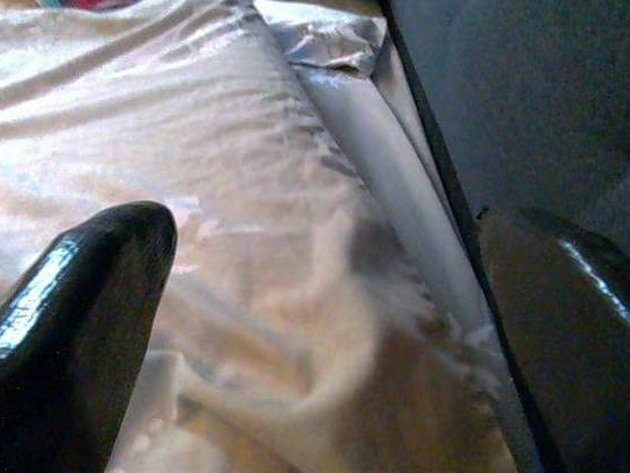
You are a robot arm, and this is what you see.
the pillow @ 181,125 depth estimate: 32 cm.
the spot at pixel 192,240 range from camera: 22 cm.
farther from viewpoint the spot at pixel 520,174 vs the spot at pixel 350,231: The spot at pixel 520,174.
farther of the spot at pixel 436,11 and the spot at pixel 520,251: The spot at pixel 436,11.
